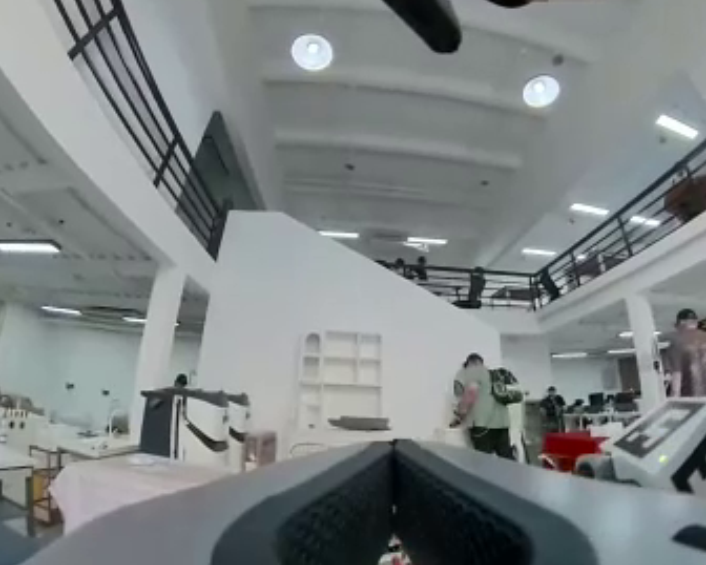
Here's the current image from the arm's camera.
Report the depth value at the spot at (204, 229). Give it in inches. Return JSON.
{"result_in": 170.2}
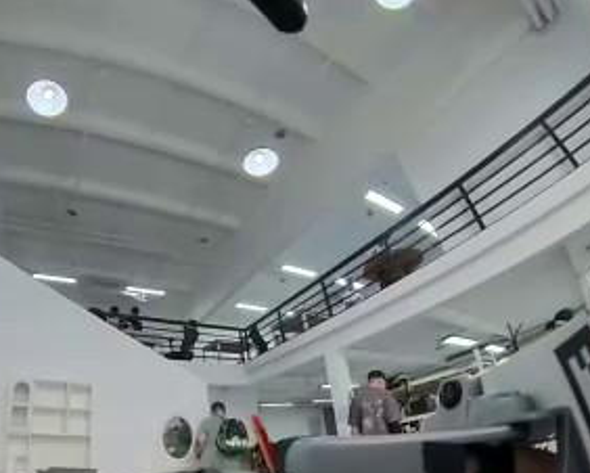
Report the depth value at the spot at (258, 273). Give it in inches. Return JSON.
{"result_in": 286.9}
